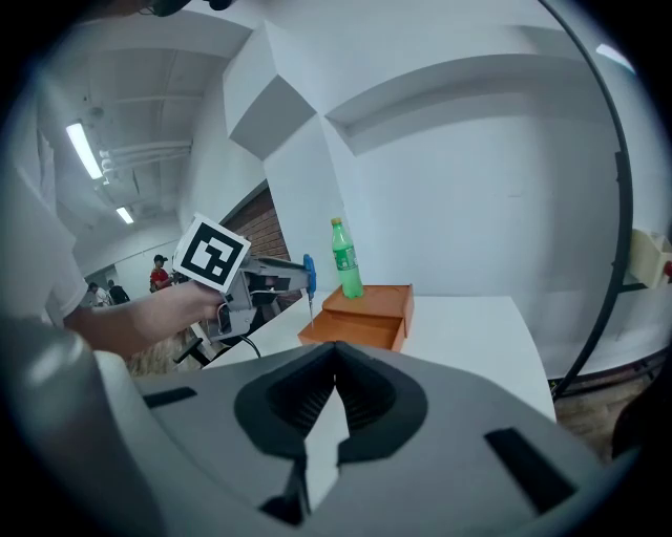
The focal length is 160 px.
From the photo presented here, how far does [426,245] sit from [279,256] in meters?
1.045

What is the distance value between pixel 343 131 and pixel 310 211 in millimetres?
386

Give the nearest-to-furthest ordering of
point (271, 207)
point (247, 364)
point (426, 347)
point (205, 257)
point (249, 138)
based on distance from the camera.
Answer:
point (247, 364), point (205, 257), point (426, 347), point (249, 138), point (271, 207)

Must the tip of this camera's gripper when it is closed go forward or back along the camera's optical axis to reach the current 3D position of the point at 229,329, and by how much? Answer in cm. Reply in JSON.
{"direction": "forward", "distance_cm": 8.3}

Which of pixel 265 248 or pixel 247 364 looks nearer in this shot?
pixel 247 364

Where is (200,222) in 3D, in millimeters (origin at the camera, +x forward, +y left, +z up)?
(129, 138, 44)

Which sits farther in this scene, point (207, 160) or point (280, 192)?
point (207, 160)

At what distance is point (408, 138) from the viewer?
0.467 metres

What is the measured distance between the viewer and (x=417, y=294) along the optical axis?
0.687 metres

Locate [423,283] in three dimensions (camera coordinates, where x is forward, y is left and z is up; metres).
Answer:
(0.652, -0.392, -0.077)

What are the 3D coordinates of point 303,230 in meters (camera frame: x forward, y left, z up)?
(0.696, 0.144, 0.164)

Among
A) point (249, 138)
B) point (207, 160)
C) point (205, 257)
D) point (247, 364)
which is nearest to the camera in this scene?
point (247, 364)

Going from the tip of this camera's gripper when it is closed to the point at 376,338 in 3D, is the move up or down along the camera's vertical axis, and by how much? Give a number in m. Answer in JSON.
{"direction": "down", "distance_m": 0.125}

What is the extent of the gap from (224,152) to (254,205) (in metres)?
0.550

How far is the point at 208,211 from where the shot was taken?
1.575 metres

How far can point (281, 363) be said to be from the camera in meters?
0.074

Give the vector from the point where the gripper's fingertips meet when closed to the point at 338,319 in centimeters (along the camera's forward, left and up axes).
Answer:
(34.8, -1.5, -10.4)

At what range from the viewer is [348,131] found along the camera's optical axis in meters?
0.573

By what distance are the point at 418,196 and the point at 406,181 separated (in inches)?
2.87

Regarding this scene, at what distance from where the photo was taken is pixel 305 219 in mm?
668

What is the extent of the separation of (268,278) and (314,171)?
0.518m

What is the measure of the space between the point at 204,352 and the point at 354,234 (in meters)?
1.410

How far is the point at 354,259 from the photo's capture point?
0.440 m

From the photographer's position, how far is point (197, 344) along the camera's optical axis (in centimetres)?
76.5

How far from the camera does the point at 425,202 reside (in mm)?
531

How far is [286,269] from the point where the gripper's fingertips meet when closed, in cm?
14.5

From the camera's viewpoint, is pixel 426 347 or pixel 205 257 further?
pixel 426 347
